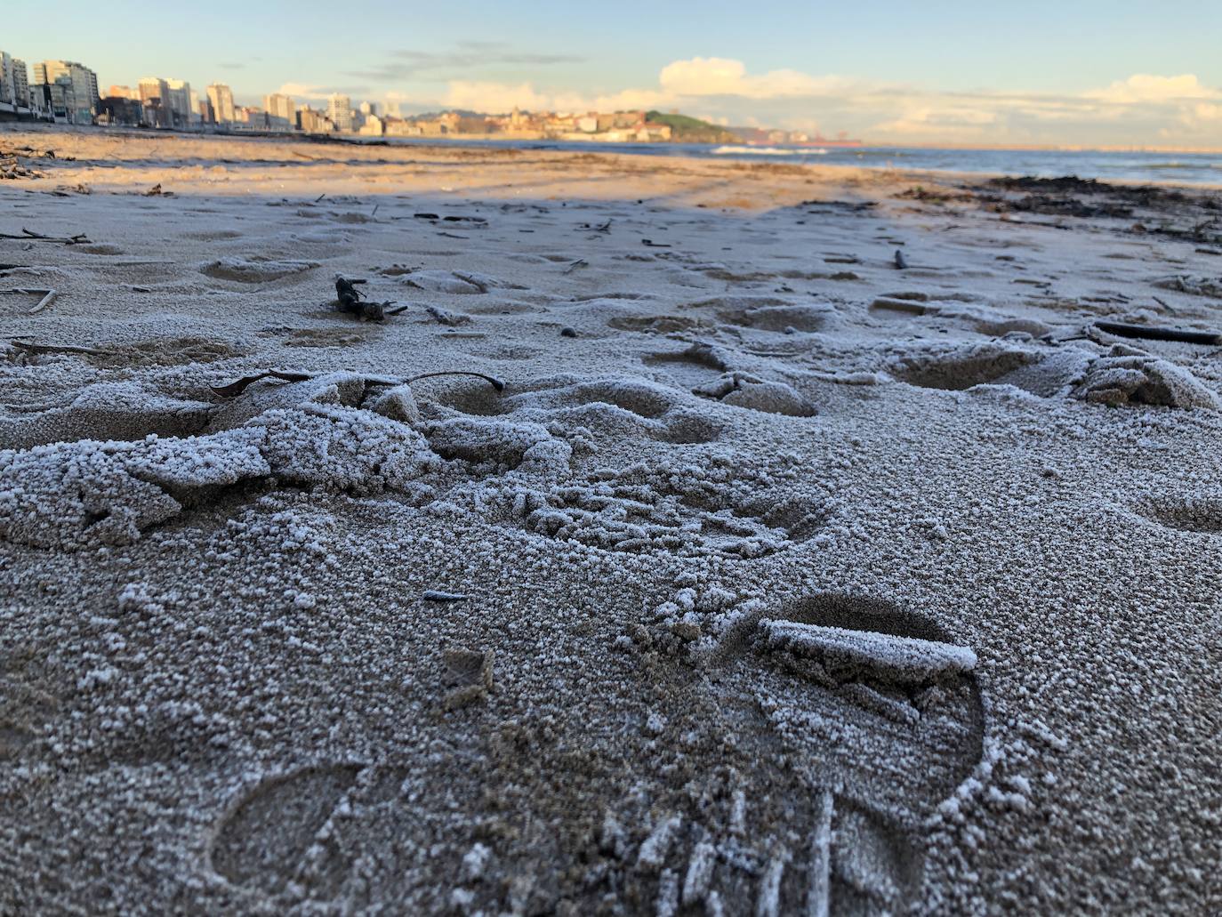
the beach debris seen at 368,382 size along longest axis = 25.7 centimeters.
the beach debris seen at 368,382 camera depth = 80.7 centimeters.
